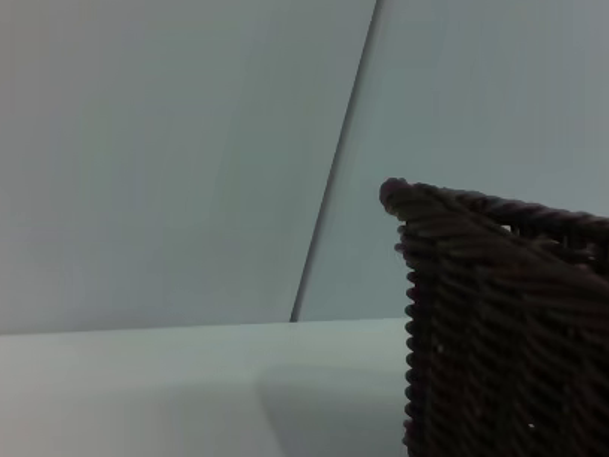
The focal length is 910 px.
Work out how far pixel (412, 135) is from pixel (121, 445). Answer in centimeters. Roughly is fine.
Answer: About 24 cm.
Work out how far pixel (269, 85) is from pixel (361, 300). Answer in centimeters. Roughly is fine.
Answer: About 16 cm.
Work out how far pixel (584, 105) is from pixel (224, 23). Answer in centimeters. Roughly is fine.
Answer: About 25 cm.
Which is nearest the camera out of pixel (412, 135) and pixel (121, 445)?
Answer: Pixel (121, 445).
Tell me the distance from the viewpoint to pixel (308, 209). Answer in centimeters. Roughly is fine.
Answer: About 50 cm.
